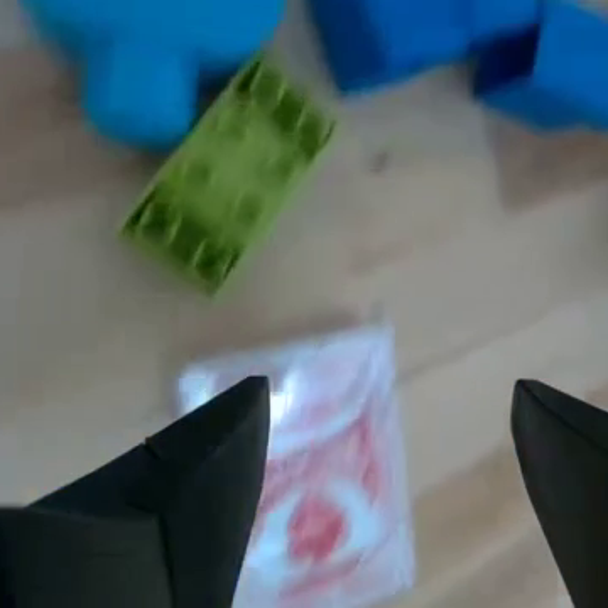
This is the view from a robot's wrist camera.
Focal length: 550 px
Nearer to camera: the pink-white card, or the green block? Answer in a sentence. When the pink-white card and the green block are compared by distance to the camera, the closer is the green block.
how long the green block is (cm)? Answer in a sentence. At full length, the green block measures close to 6.3 cm.
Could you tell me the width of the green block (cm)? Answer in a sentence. For the green block, the width is 3.2 cm.
